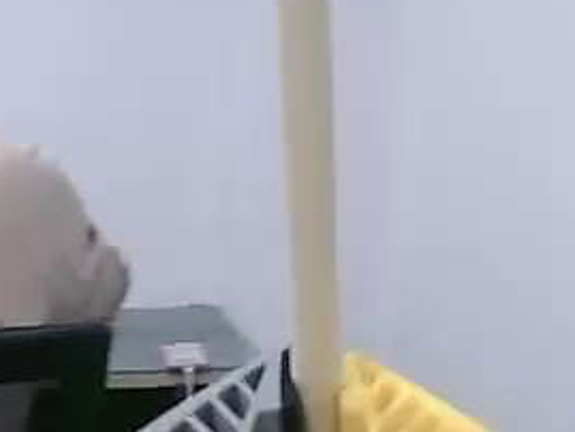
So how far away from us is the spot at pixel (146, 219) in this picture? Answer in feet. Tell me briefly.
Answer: The camera is 5.9 feet from the spot at pixel (146, 219).
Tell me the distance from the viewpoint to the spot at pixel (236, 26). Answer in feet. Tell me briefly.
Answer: 5.9 feet or so.
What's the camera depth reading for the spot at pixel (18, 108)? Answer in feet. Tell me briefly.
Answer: Approximately 5.8 feet.
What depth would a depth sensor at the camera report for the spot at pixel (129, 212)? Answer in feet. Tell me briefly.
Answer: About 5.9 feet from the camera.
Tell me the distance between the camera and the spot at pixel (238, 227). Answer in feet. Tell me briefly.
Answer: It's 5.9 feet away.
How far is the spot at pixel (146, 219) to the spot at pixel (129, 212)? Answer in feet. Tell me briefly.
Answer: Approximately 0.1 feet.
